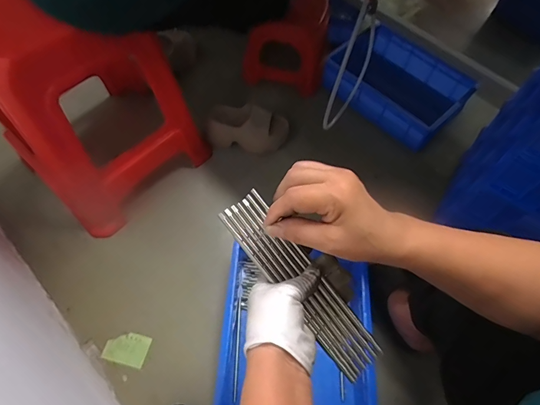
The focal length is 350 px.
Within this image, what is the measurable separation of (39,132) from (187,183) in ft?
1.281

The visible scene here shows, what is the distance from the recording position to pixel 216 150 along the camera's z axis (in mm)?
1020

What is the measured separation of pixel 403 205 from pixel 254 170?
0.427 metres

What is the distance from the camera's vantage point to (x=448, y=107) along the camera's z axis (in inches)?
43.91

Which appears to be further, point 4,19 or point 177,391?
point 177,391

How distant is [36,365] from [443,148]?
3.721 feet

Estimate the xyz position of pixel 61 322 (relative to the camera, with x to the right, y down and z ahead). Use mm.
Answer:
(-454, 261, 774)

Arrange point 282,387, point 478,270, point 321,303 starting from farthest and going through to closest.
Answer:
point 321,303, point 478,270, point 282,387

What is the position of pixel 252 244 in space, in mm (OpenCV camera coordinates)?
(-18, 44, 370)

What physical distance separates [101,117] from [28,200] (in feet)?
1.213

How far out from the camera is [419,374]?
2.538 ft

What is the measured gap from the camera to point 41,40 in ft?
1.981

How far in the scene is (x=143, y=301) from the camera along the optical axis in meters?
0.849

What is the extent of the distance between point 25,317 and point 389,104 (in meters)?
0.996

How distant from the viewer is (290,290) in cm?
33.3

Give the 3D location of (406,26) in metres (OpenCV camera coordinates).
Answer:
(0.442, -0.570, 1.140)

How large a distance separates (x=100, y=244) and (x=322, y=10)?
961 millimetres

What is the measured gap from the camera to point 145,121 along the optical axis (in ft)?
3.965

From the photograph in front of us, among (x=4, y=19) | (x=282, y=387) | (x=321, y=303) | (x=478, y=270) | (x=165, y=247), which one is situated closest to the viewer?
(x=282, y=387)

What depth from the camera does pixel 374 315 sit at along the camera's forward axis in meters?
0.826

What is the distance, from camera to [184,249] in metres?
0.907

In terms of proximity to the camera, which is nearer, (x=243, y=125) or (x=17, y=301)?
(x=17, y=301)

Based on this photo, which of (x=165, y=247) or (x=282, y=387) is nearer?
(x=282, y=387)
